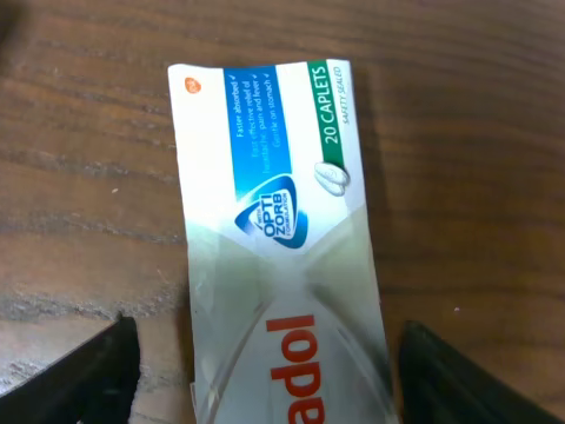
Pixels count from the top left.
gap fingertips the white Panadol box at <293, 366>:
0.9 cm.
